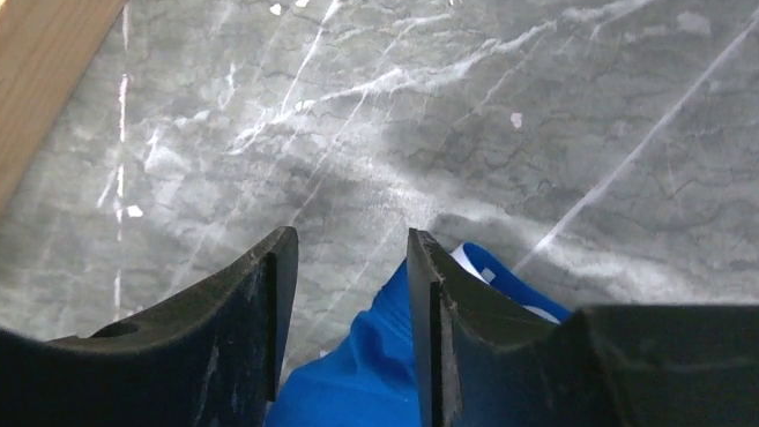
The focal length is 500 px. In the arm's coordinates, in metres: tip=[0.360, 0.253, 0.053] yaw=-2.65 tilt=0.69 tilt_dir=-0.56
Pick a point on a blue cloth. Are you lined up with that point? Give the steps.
Blue cloth: at (343, 413)
Spot straight below the gripper: (398, 200)
Gap right in the picture ≈ -0.020 m
Gap up in the picture ≈ -0.095 m
Picture right, in the arm's axes = (cos(yaw), sin(yaw)) = (cos(-2.65), sin(-2.65)) = (-0.882, -0.472)
Picture up, in the arm's axes = (-sin(yaw), cos(yaw)) = (0.472, -0.882)
Move = gap right * picture right + gap up * picture up = -0.020 * (-0.882, -0.472) + (-0.095) * (0.472, -0.882) = (-0.027, 0.093) m
Target = tip + move = (0.360, 0.253) + (-0.027, 0.093) = (0.333, 0.346) m
Length of the move = sqrt((-0.027)^2 + 0.093^2) = 0.097 m
Lined up (within 0.02 m)? 0.097 >= 0.02, so no
